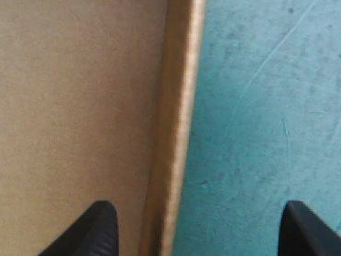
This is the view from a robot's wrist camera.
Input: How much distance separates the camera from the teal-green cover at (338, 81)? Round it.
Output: The teal-green cover at (338, 81) has a depth from the camera of 8 inches.
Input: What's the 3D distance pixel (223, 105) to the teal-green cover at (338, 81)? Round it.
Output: The actual distance between pixel (223, 105) and the teal-green cover at (338, 81) is close to 2 inches.
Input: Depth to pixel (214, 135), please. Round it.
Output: In this image, the depth of pixel (214, 135) is roughly 8 inches.
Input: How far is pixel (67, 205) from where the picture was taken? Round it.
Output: From the lens, pixel (67, 205) is about 8 inches away.
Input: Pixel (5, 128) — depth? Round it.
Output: The estimated depth of pixel (5, 128) from the camera is 8 inches.
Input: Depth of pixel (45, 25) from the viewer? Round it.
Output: Pixel (45, 25) lies at roughly 8 inches from the camera.
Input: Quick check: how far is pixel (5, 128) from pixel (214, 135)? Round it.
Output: Measured point to point, pixel (5, 128) and pixel (214, 135) are 4 inches apart.
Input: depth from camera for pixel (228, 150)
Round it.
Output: The depth at pixel (228, 150) is 8 inches.
